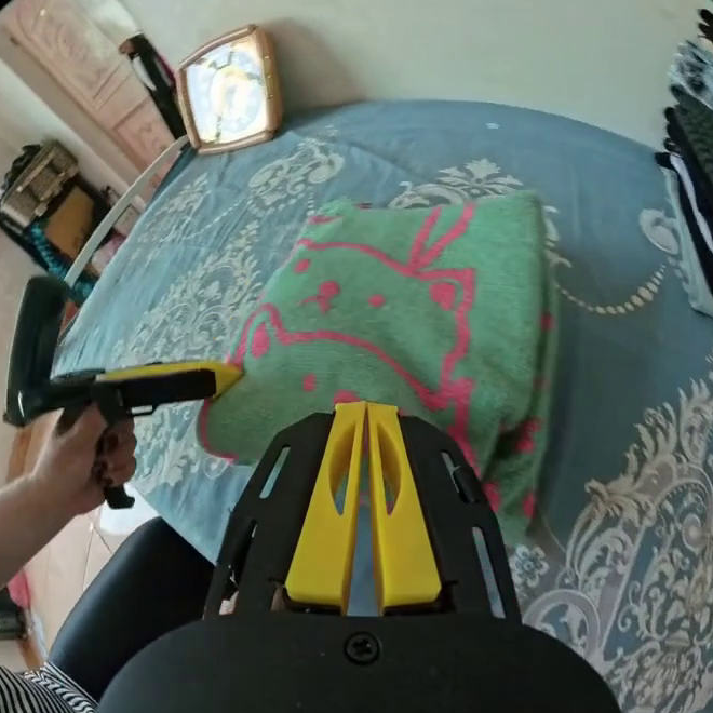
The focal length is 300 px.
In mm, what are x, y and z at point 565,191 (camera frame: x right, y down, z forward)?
(360, -310, 427)

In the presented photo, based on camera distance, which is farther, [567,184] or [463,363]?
[567,184]

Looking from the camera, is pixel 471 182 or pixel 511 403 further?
pixel 471 182

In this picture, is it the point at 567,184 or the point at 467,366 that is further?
the point at 567,184

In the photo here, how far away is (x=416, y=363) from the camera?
0.257 m

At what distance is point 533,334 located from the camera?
0.749ft

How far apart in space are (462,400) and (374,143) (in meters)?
0.675

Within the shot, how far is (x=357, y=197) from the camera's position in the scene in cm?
55.6

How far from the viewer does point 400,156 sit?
0.580 m

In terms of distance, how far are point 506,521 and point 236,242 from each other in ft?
2.248

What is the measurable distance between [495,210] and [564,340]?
17.6 centimetres

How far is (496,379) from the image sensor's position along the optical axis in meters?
0.225

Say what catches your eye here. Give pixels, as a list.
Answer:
- jacket (403,320)
- clock (229,90)

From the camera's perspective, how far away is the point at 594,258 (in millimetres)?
361

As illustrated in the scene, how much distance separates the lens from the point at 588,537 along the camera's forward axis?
21.9 cm

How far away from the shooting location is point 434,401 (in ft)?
0.776

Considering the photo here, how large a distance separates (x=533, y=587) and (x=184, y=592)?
0.472m

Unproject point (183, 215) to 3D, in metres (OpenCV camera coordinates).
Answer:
(-0.518, -0.447, 0.800)
